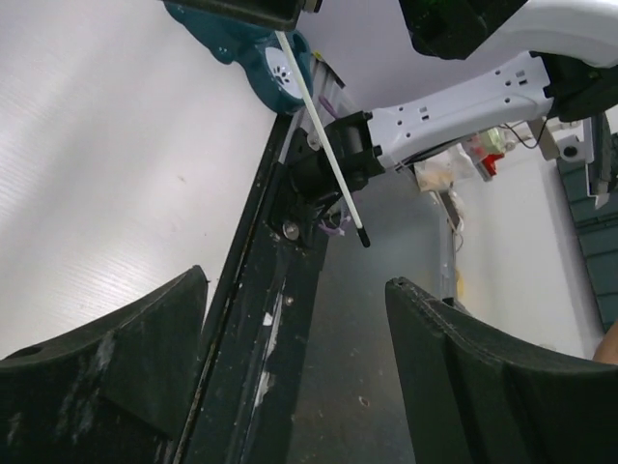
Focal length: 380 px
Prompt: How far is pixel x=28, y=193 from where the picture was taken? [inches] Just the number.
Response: 12.1

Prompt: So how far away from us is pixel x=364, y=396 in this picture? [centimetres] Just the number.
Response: 55.5

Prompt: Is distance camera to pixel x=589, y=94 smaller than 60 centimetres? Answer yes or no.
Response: Yes

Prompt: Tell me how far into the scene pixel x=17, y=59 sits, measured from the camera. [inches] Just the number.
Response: 13.0

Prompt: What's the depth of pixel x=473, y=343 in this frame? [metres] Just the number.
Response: 0.079

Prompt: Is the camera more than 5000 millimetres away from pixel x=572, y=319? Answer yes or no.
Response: No

